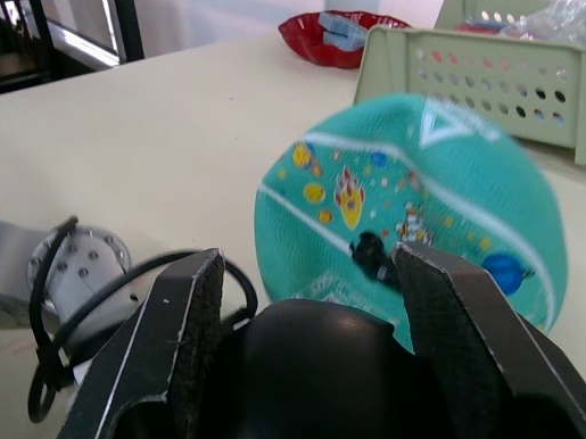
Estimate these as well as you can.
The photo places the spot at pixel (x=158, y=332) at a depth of 0.064 m.
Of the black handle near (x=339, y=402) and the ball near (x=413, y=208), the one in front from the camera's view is the black handle.
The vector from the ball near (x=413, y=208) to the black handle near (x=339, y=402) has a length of 0.188 m.
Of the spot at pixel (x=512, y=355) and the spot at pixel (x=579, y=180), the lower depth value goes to the spot at pixel (x=512, y=355).
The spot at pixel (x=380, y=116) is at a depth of 0.253 m.
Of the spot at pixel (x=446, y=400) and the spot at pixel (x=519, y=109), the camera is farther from the spot at pixel (x=519, y=109).
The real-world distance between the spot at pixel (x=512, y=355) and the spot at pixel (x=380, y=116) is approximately 0.207 m.
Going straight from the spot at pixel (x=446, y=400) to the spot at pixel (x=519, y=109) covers 0.499 m.
